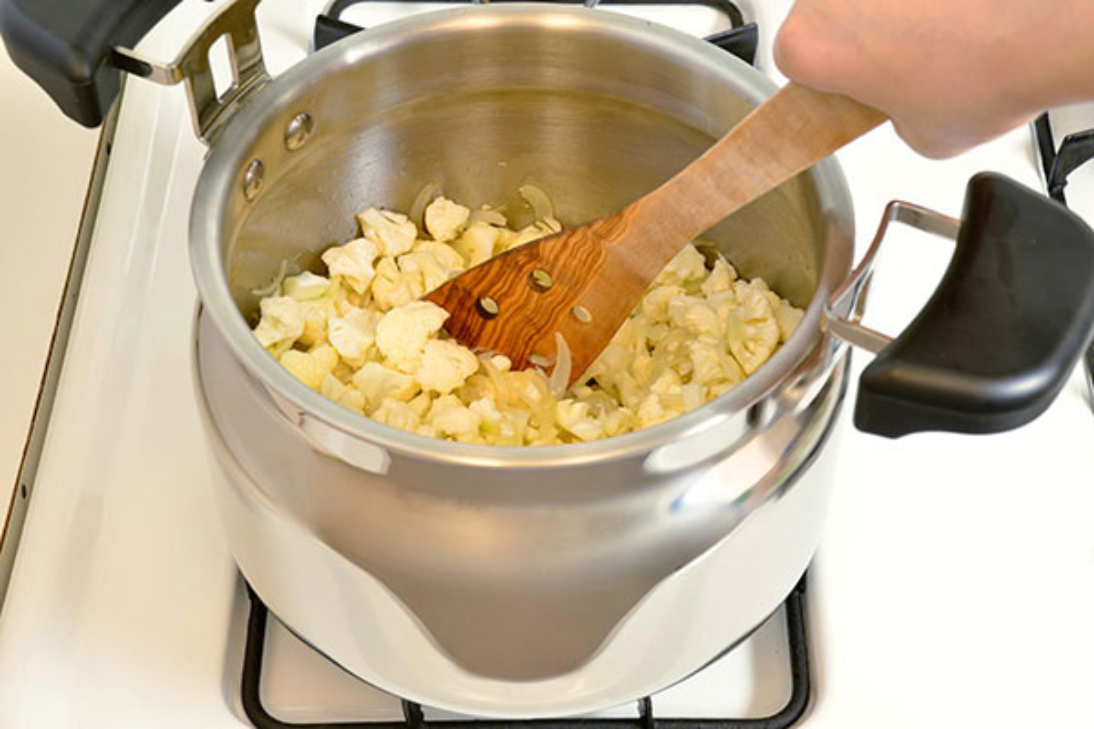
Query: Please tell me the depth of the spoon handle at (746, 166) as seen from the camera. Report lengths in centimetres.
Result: 69.6 cm.
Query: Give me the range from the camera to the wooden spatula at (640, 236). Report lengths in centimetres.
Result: 74.1 cm.
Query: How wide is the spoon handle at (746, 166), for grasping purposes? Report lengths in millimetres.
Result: 22 mm.
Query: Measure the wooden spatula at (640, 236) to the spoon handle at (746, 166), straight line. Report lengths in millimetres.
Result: 59 mm.
